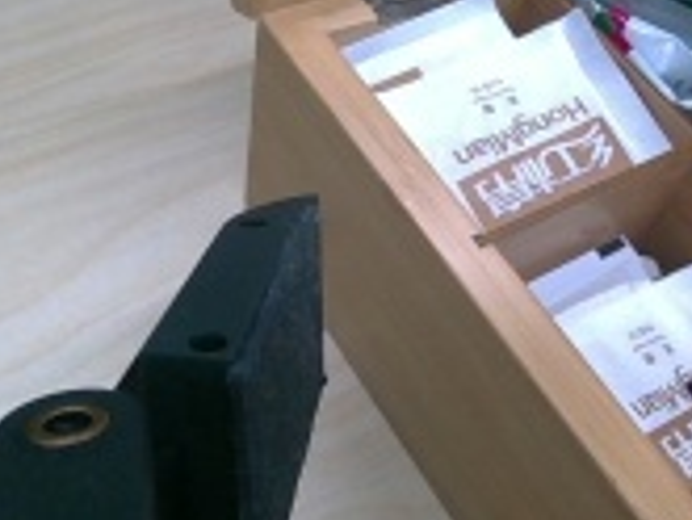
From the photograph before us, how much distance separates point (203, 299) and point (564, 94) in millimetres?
164

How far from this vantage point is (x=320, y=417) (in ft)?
0.797

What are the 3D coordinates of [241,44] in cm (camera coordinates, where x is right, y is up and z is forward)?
(-3.6, 7.5, 32.1)

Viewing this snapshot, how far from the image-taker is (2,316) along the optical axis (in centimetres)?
25.0

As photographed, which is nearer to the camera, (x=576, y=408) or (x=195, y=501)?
(x=195, y=501)

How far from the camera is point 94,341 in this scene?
0.248 m

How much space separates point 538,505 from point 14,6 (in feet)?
0.794

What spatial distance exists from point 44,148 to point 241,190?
0.196 ft

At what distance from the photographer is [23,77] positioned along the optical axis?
300 mm

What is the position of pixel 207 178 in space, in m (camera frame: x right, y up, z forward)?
(-0.041, 0.025, 0.285)

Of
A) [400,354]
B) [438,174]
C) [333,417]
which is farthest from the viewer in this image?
[333,417]

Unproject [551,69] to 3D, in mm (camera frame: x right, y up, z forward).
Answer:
(53, 49, 230)

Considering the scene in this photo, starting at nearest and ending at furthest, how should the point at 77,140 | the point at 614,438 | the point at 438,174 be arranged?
1. the point at 614,438
2. the point at 438,174
3. the point at 77,140

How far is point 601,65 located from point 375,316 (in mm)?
87

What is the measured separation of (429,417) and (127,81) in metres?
0.157

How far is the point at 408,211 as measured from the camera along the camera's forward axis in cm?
19.1

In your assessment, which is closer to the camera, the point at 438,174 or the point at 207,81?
the point at 438,174

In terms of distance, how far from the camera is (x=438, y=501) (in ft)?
0.764

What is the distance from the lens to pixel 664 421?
192 millimetres

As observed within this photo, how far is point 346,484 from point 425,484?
0.020 meters

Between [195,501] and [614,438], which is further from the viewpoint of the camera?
[614,438]

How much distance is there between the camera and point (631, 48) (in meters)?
0.231

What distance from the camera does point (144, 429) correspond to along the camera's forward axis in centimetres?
7.1
